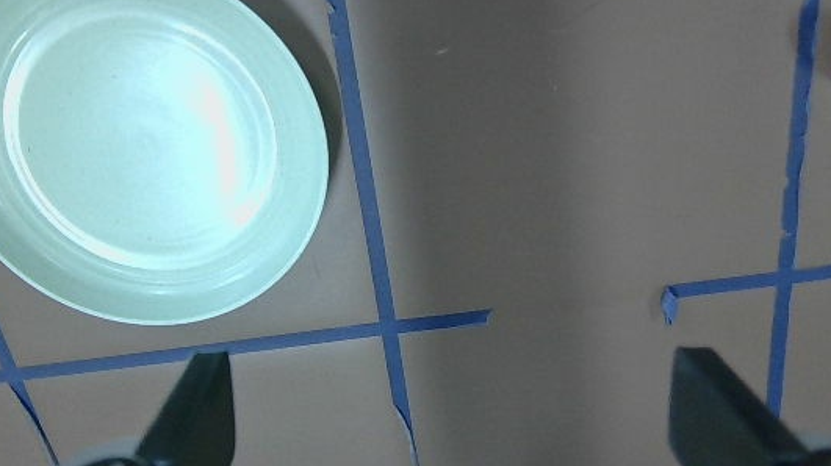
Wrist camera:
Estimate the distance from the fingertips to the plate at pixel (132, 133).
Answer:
about 282 mm
